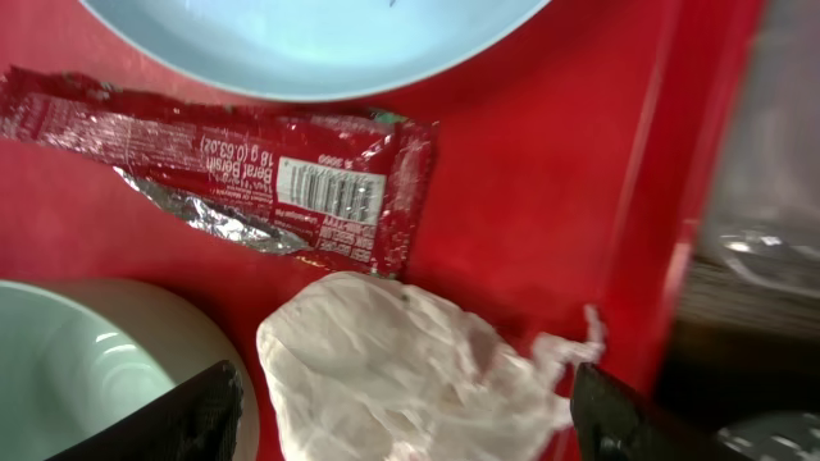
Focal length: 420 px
If I slice the image with a vertical cut through the gripper, which piece, right or left, would contain the red wrapper?
Left
Camera's-eye view: which sideways move, left or right, would risk hitting the red wrapper?
Left
